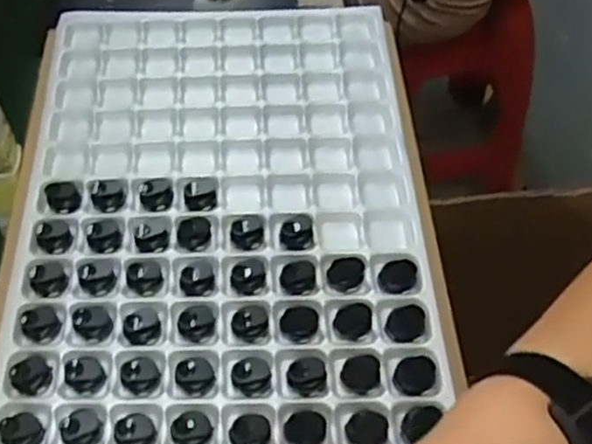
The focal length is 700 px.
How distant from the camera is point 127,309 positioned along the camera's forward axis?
56.3 centimetres

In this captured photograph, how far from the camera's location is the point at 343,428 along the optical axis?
0.525 m

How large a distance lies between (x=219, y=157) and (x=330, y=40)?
19.1 centimetres

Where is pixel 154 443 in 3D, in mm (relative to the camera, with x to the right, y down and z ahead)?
(-105, 165, 508)

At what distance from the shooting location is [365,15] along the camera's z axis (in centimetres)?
78.0

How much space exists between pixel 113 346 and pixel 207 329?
0.253 feet

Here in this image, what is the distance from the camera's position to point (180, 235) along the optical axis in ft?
1.971

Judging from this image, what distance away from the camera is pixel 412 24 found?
1.244 m

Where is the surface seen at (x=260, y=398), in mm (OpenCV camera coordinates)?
(-28, 135, 533)

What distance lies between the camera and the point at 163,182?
2.079 ft

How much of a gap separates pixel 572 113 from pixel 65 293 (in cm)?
192.5

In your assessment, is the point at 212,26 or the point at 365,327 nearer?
the point at 365,327

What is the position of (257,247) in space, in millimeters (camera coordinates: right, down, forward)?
(-34, 23, 611)

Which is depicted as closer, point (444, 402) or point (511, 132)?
point (444, 402)

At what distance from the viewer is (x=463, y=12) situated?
126.1 centimetres

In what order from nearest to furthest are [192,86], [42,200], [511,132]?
[42,200], [192,86], [511,132]

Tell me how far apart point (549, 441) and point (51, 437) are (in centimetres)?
35.1

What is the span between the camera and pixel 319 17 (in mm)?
778

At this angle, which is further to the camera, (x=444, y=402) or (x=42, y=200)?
(x=42, y=200)

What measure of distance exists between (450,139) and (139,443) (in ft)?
4.503

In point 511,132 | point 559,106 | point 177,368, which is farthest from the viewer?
point 559,106

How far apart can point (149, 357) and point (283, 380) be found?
0.108m

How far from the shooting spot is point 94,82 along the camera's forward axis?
72.0 cm
